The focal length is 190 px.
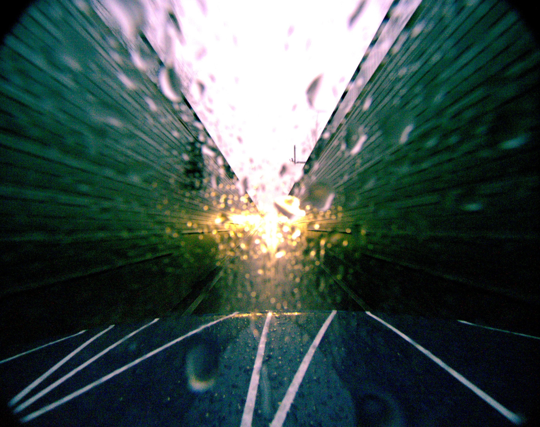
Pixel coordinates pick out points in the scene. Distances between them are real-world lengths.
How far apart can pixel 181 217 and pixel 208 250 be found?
2634 millimetres

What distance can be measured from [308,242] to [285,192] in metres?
36.2

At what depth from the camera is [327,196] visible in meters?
7.30

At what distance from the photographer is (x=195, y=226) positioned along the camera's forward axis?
6636mm

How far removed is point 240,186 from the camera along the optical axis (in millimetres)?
17970

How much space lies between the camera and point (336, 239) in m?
6.57

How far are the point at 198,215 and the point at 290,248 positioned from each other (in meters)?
4.42

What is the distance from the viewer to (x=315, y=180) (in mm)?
9229

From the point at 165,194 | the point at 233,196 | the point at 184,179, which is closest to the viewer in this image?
the point at 165,194

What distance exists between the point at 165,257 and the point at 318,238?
254 inches

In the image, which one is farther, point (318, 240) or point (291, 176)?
point (291, 176)

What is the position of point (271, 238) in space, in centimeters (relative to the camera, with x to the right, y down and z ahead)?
(6, 152, 1252)

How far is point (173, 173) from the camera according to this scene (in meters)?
5.14

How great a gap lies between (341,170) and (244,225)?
1411 centimetres

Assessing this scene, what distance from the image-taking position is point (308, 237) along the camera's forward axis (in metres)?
11.3

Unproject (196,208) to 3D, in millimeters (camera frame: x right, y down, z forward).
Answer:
(-2653, -244, 6715)

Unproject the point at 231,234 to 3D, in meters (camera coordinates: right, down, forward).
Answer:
(-2.67, 1.29, 12.80)

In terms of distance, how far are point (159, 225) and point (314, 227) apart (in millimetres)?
7180

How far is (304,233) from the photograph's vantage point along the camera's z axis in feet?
41.6

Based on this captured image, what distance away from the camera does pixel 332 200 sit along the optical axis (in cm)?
676

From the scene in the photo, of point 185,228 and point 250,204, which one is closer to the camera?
point 185,228

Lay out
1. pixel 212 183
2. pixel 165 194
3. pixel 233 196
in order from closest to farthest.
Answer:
pixel 165 194 → pixel 212 183 → pixel 233 196

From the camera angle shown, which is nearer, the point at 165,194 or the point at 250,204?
the point at 165,194
